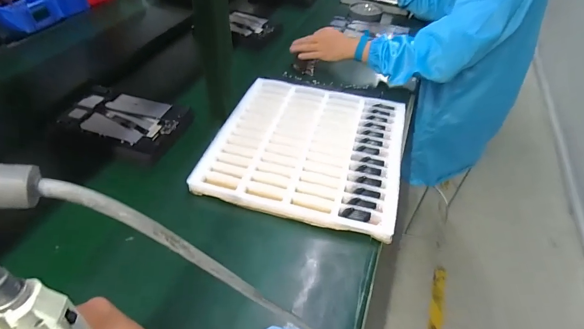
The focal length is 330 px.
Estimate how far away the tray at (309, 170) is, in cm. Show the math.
Opposite edges: (191, 171), (396, 221)
Physical size ≈ 40.7 cm
Size in the image = √((396 − 191)² + (221 − 171)²) = 211 px
Distance = focal length × physical size / size in the image = 330 × 40.7 / 211 = 63.7 cm
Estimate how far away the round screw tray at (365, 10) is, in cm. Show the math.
Opposite edges: (349, 7), (382, 11)
Physical size ≈ 11.6 cm
Size in the image = √((382 − 349)² + (11 − 7)²) = 33 px
Distance = focal length × physical size / size in the image = 330 × 11.6 / 33 = 116.0 cm
